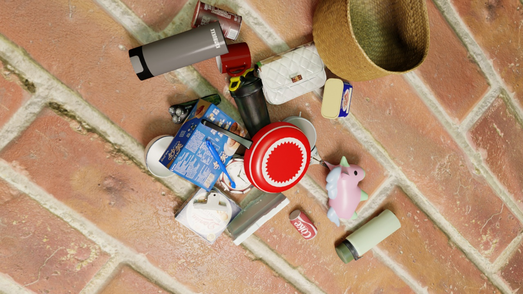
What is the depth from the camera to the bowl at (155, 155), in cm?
102.2
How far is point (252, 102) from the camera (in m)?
1.02
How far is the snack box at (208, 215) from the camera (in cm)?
111.2
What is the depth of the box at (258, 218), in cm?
110.7
